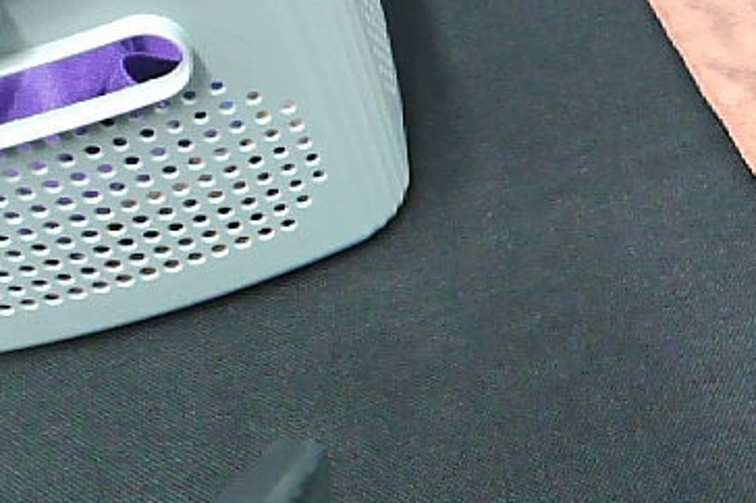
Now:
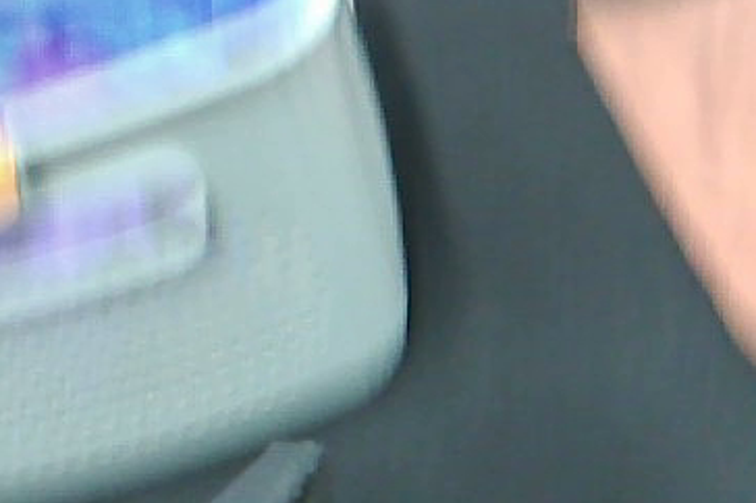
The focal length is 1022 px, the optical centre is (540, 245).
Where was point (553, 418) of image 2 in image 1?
[558, 272]
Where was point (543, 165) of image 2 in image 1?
[546, 20]
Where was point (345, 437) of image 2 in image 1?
[344, 294]
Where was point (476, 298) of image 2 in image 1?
[477, 155]
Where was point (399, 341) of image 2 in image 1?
[398, 198]
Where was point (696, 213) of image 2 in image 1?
[708, 65]
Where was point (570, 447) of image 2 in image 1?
[575, 300]
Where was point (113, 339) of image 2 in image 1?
[96, 186]
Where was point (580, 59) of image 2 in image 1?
out of view
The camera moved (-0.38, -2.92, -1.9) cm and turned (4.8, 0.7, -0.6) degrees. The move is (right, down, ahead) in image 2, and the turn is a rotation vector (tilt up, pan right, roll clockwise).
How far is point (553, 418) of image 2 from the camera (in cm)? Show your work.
Same point in image 1: (558, 272)
Lens distortion: small
Without the rotation = (558, 272) rotated by (-4.8, -0.7, 0.6) degrees = (545, 358)
Shift in y = 358 - 418 = -60 px
Pixels from centre = 358 - 245 = 113 px
Depth = (focal length × move down - pixels from centre × move ahead) / shift = (1022 × (-2.92) - 113 × (-1.9)) / (-60) = (-2984.24 - (-214.7)) / (-60) = -2769.54 / (-60) = 46.2 cm
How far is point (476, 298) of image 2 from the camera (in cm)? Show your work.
Same point in image 1: (477, 155)
Lens distortion: small
Without the rotation = (477, 155) rotated by (-4.8, -0.7, 0.6) degrees = (465, 240)
Shift in y = 240 - 298 = -58 px
Pixels from centre = 240 - 245 = -5 px
Depth = (focal length × move down - pixels from centre × move ahead) / shift = (1022 × (-2.92) - (-5) × (-1.9)) / (-58) = (-2984.24 - 9.5) / (-58) = -2993.74 / (-58) = 51.6 cm
